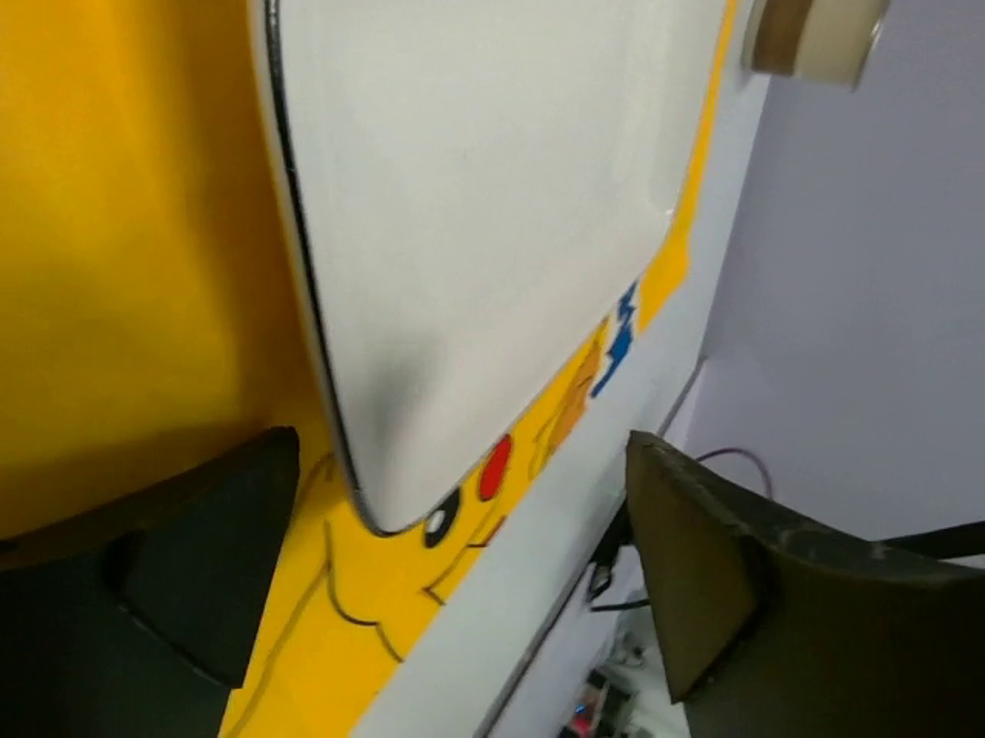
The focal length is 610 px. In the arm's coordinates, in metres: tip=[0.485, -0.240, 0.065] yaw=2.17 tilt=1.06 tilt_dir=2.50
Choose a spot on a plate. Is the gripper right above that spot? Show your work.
Plate: pixel (480, 154)
Going straight down, the gripper lands at: (377, 409)
Gap right in the picture ≈ 0.065 m
Gap up in the picture ≈ 0.050 m
Picture right, in the arm's axes = (cos(yaw), sin(yaw)) = (cos(2.17), sin(2.17)) = (-0.564, 0.826)
Picture up, in the arm's axes = (-sin(yaw), cos(yaw)) = (-0.826, -0.564)
Move = gap right × picture right + gap up × picture up = 0.065 × (-0.564, 0.826) + 0.050 × (-0.826, -0.564) = (-0.078, 0.025) m
New position = tip + move = (0.485, -0.240) + (-0.078, 0.025) = (0.407, -0.215) m
Distance to move = √((-0.078)² + 0.025²) = 0.082 m
Lined up (within 0.02 m)? 0.082 ≥ 0.02, so no
